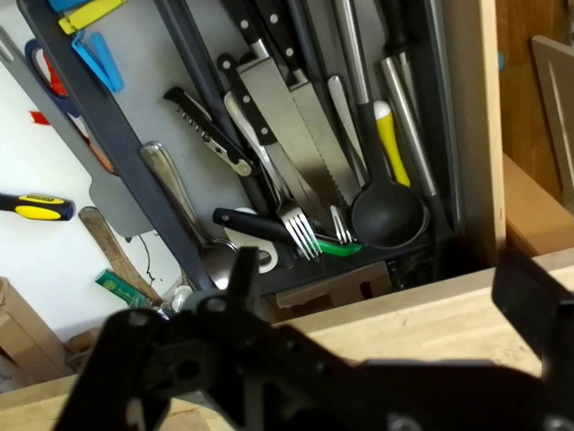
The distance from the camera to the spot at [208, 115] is 47 cm.
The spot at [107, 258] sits 59 cm from the camera.
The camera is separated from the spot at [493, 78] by 39 cm.
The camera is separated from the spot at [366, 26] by 43 cm.
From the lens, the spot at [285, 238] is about 54 cm away.
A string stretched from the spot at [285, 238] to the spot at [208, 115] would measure 17 cm.
